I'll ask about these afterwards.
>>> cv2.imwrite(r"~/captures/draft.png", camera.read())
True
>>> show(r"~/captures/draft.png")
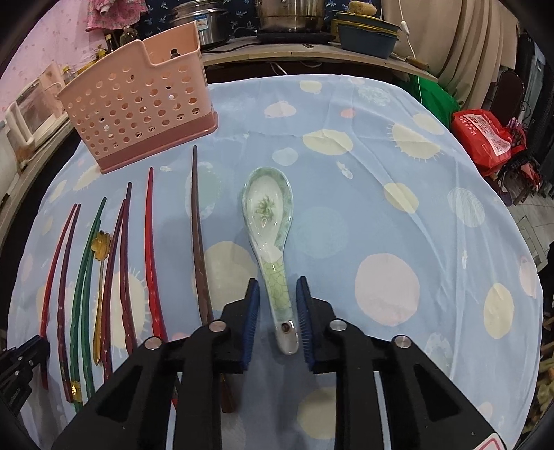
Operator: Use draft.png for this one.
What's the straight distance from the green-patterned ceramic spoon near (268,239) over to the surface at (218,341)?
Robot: 7.9 cm
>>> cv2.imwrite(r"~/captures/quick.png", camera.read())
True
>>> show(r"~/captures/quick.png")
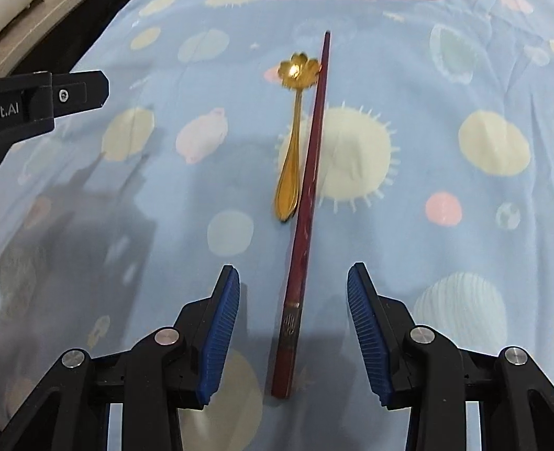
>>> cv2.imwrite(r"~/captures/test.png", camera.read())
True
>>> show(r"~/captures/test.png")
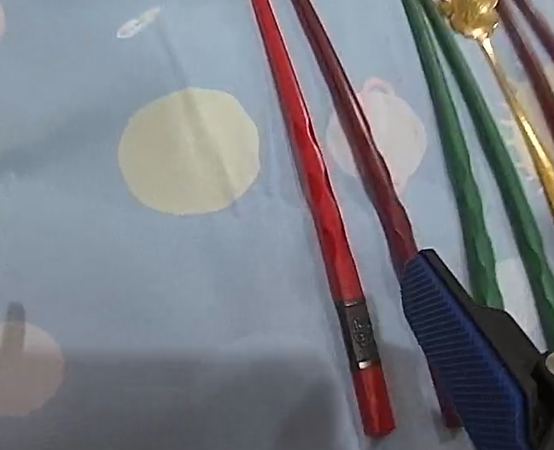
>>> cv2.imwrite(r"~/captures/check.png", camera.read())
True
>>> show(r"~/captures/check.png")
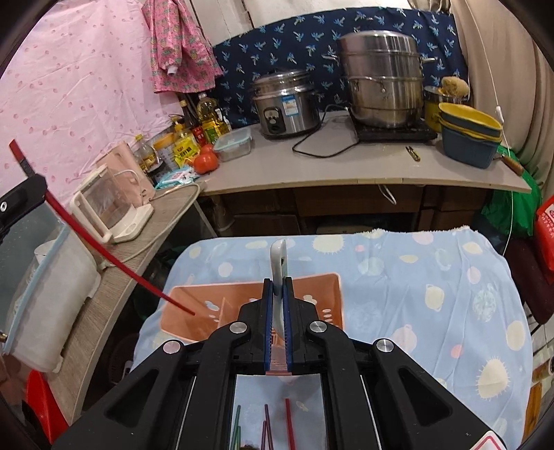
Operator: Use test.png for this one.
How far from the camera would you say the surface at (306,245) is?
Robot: 16.0 cm
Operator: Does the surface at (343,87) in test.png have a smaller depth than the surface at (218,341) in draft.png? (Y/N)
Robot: N
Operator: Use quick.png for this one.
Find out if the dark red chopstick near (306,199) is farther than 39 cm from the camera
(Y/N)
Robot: N
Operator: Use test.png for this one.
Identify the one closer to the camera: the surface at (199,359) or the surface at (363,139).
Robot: The surface at (199,359)
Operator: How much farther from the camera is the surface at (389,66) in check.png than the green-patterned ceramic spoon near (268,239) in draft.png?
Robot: 26.7 cm
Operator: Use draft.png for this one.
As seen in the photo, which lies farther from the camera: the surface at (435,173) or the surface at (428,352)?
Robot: The surface at (435,173)
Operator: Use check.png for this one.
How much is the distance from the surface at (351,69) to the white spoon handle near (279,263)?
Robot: 66.3 cm
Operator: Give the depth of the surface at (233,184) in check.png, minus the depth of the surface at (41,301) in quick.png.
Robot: 45.7 cm
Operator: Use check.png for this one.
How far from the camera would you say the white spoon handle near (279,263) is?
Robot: 11.7 cm
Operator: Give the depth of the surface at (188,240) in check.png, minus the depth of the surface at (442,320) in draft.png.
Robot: 65.7 cm
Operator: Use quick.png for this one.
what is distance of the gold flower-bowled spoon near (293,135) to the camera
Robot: 17.8 cm
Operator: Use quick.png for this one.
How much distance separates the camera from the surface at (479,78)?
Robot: 17.0 cm
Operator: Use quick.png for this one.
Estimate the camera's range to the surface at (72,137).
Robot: 22.0 cm
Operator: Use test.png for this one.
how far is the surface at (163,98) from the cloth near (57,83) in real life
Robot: 4.1 cm
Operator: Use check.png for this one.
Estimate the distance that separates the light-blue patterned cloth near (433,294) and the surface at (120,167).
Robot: 83.6 cm
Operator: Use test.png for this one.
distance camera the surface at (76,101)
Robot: 17.0 cm
